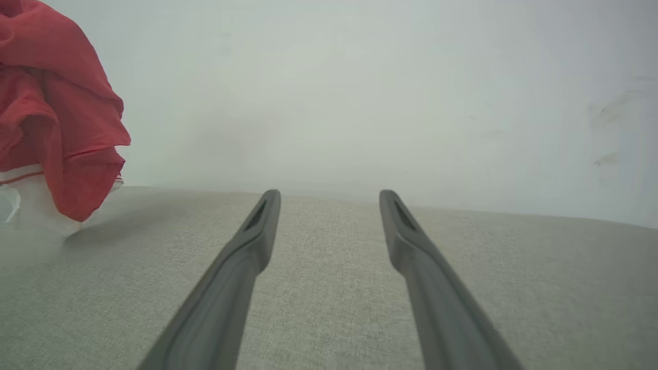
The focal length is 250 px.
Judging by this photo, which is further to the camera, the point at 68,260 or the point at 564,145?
the point at 564,145

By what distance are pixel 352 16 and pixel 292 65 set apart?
14.6 centimetres

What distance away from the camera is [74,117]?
28.0cm

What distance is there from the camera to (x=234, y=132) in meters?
0.62

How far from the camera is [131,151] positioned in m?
0.74

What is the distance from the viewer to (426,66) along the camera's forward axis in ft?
1.49

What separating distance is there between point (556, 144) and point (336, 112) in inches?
16.55

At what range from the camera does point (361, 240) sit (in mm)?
299

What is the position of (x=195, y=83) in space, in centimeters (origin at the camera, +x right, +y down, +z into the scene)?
(-31.7, -23.5, 58.9)

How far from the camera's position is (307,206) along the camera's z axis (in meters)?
0.40

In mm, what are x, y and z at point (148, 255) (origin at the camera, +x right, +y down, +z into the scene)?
(-219, 90, 298)

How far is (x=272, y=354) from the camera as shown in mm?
185

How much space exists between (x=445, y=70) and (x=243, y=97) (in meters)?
0.42

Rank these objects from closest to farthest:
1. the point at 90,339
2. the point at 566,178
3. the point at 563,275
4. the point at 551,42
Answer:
the point at 90,339 → the point at 563,275 → the point at 551,42 → the point at 566,178

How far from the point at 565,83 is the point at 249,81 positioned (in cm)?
60.0

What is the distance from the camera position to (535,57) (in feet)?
1.33

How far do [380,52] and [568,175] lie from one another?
431 mm

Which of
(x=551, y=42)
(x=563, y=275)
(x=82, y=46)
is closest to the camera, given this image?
(x=563, y=275)

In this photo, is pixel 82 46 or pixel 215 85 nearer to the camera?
pixel 82 46

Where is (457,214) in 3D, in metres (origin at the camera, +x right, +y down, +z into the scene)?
(0.185, 0.046, 0.356)

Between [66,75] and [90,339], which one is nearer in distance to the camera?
[90,339]

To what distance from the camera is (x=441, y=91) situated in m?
0.46

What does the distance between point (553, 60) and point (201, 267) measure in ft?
2.00
